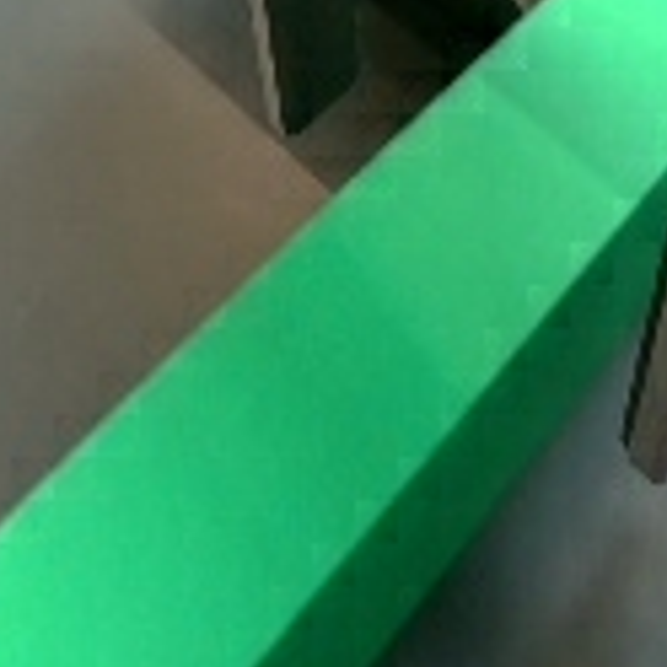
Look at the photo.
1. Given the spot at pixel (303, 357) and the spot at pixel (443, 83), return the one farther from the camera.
The spot at pixel (443, 83).
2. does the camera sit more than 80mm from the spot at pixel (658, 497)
Yep.
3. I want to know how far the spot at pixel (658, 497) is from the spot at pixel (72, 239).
~131mm.
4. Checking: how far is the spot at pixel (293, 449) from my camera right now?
~121mm.
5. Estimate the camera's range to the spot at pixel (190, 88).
~213mm.
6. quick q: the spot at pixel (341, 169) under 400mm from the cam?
Yep.
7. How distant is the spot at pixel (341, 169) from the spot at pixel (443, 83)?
~33mm.
